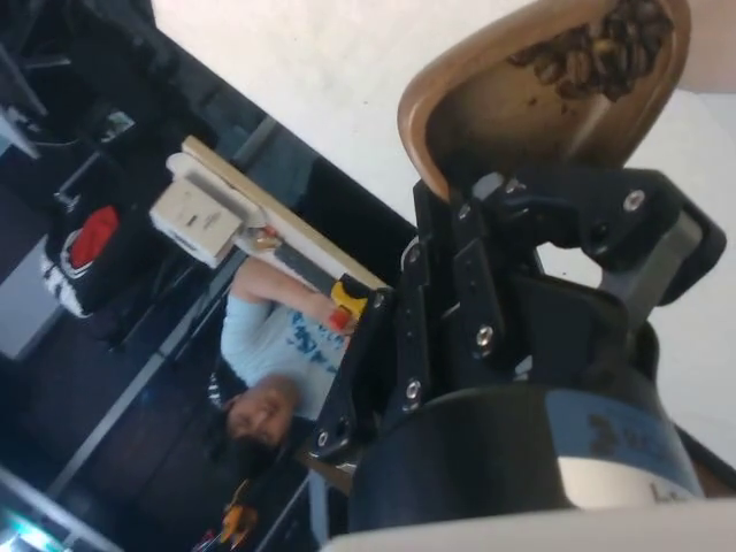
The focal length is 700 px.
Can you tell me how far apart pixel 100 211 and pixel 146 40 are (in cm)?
71.5

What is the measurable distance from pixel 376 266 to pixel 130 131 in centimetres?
106.6

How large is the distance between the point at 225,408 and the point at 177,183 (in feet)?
2.52

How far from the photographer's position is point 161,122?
210.8 centimetres

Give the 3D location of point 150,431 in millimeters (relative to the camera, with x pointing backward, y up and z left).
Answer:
(-4296, -877, 1344)

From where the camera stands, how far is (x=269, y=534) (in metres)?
4.67

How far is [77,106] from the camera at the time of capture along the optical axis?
2456mm

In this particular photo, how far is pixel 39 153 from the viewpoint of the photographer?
255.7 cm

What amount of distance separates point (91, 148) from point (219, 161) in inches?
49.26

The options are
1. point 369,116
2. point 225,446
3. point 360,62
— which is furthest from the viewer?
point 225,446

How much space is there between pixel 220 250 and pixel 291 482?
3.65 metres

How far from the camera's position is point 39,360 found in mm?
4233

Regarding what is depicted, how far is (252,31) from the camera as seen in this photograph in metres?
0.60

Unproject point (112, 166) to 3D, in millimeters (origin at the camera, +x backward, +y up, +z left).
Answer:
(-2145, 372, 786)

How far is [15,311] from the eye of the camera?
13.856 ft

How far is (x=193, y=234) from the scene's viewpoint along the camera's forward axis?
4.156 feet

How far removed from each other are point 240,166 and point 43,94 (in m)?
1.36

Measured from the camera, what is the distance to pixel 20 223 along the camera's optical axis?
419.7 cm

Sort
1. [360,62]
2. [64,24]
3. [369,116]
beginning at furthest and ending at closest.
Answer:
[64,24] > [369,116] > [360,62]

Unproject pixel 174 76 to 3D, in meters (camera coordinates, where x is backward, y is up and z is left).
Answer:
(-2.070, 0.623, 0.576)

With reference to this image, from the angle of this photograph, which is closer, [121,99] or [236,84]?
[236,84]

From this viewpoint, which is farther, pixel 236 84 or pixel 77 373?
pixel 77 373

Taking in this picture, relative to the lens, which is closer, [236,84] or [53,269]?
[236,84]
